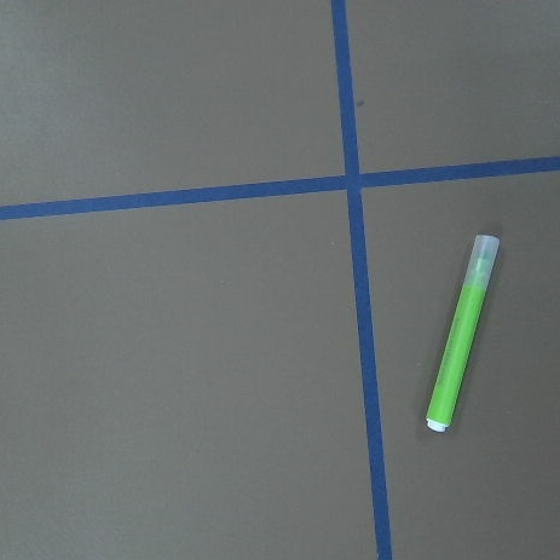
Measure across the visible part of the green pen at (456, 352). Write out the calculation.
Physical size ≈ 13.4 cm
Edge pixels: (435, 431), (488, 236)
Apparent size = √((488 - 435)² + (431 - 236)²) = 202 px
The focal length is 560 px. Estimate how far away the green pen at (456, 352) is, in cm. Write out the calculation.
Distance from the camera = focal length · physical size / apparent size = 560 · 13.4 / 202 = 37.1 cm
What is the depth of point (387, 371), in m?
0.387
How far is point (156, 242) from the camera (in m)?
0.402
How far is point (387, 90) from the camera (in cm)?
39.6
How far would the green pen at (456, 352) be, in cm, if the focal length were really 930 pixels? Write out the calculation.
Distance from the camera = focal length · physical size / apparent size = 930 · 13.4 / 202 = 61.7 cm
